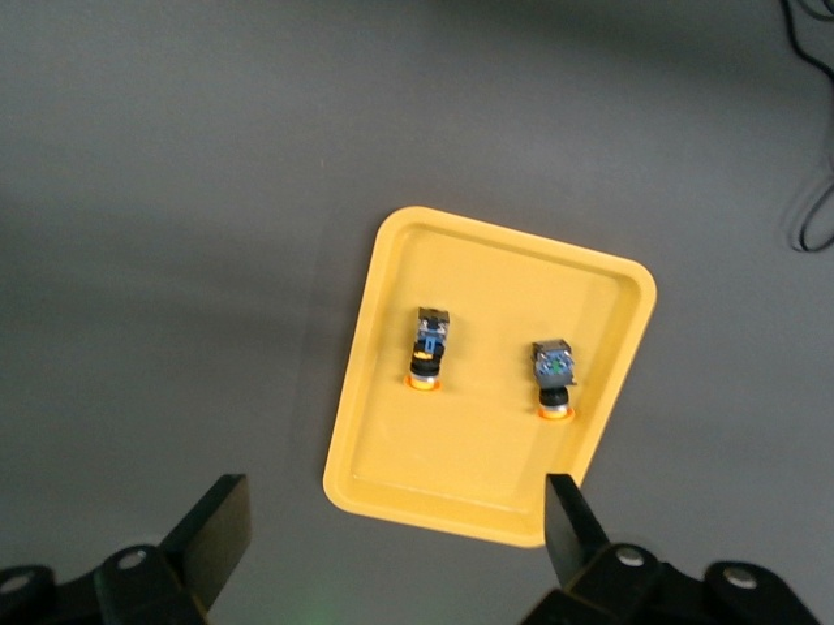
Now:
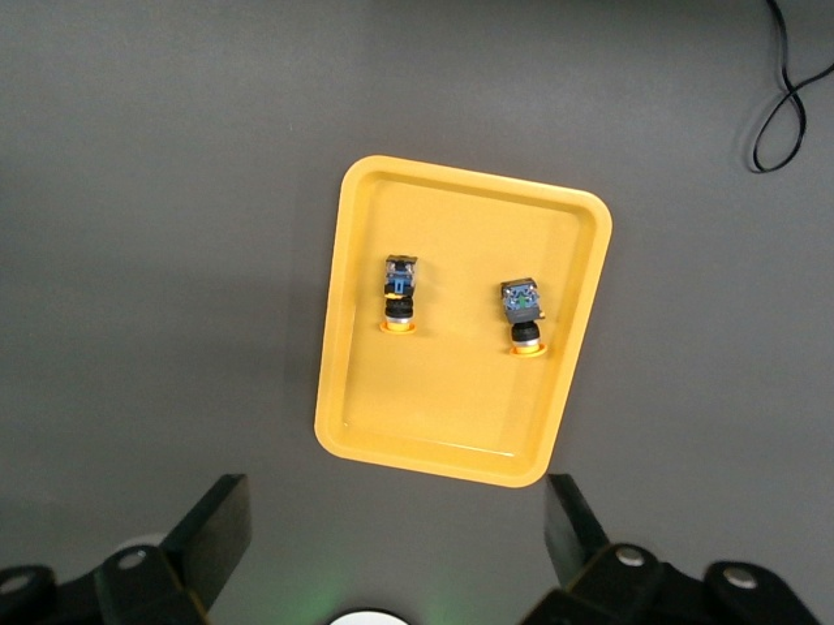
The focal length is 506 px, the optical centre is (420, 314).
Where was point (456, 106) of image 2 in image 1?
[505, 157]
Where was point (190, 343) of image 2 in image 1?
[189, 383]
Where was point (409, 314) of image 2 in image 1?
[436, 372]
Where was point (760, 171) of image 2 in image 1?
[803, 250]
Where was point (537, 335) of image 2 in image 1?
[566, 400]
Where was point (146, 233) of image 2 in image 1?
[147, 264]
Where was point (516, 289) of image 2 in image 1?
[551, 354]
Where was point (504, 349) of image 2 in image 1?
[528, 409]
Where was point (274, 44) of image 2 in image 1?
[311, 72]
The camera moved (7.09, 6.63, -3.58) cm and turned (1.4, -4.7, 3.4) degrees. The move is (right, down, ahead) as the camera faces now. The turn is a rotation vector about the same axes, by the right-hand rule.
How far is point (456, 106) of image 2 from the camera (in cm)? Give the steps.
Match in image 1: (505, 157)
Lens distortion: small
Without the rotation = (505, 157) rotated by (-1.4, 4.7, -3.4) degrees = (538, 162)
Disparity in x = 538 - 456 = 82 px
Pixels from centre = 538 - 420 = 118 px
Depth = (focal length · move right - pixels from centre · move ahead) / disparity = (506 · 7.09 - 118 · (-3.58)) / 82 = (3587.54 - (-422.44)) / 82 = 4009.98 / 82 = 48.9 cm
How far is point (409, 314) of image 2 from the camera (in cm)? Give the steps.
Match in image 1: (436, 372)
Lens distortion: small
Without the rotation = (436, 372) rotated by (-1.4, 4.7, -3.4) degrees = (482, 383)
Disparity in x = 482 - 409 = 73 px
Pixels from centre = 482 - 420 = 62 px
Depth = (focal length · move right - pixels from centre · move ahead) / disparity = (506 · 7.09 - 62 · (-3.58)) / 73 = (3587.54 - (-221.96)) / 73 = 3809.5 / 73 = 52.2 cm
